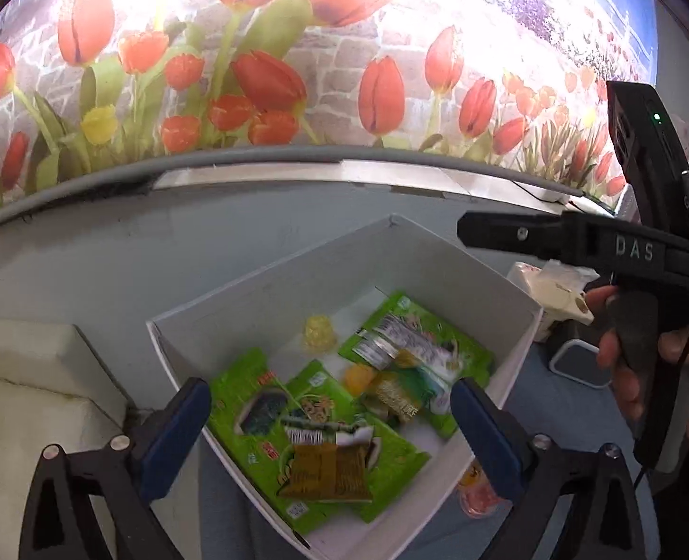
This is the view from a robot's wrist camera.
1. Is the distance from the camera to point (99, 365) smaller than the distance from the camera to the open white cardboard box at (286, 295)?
No.
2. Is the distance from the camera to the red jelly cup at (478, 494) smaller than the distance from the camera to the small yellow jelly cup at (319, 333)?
Yes.
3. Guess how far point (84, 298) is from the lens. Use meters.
0.382 m.
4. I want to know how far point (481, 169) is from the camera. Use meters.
0.388 m.
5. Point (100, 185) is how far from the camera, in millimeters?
238 mm.
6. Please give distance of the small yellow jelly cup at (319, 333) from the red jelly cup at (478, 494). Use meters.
0.233 m.
